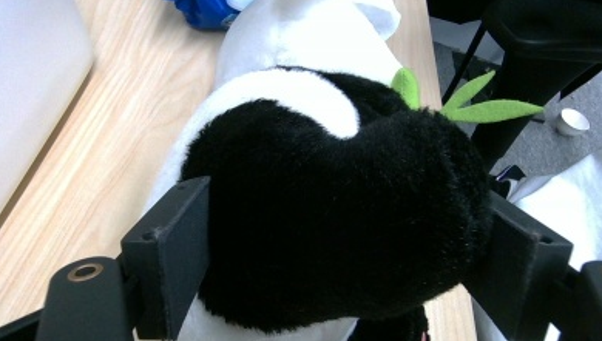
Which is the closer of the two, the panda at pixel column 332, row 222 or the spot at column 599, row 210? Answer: the panda at pixel column 332, row 222
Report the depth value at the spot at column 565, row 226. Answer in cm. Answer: about 31.2 cm
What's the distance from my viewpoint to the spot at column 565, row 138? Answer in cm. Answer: about 136.1 cm
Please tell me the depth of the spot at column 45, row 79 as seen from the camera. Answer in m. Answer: about 0.221 m
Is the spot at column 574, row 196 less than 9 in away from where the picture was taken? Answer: no
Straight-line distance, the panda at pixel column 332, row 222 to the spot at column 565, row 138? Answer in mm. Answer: about 1673 mm
